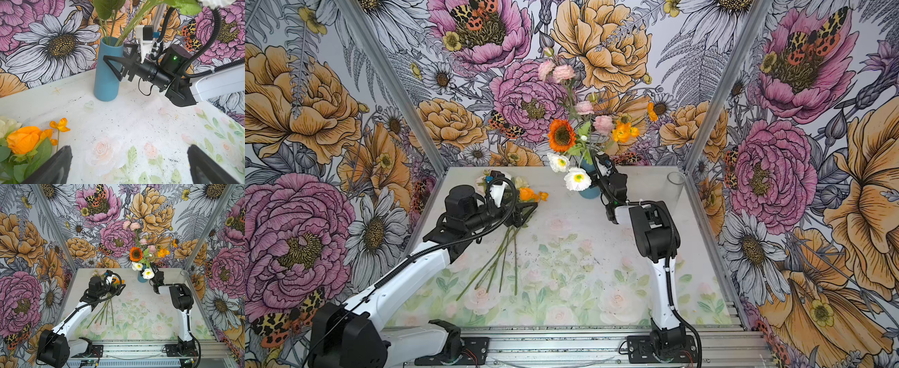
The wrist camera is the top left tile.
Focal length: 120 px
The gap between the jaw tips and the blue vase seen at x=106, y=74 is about 0.32 meters.
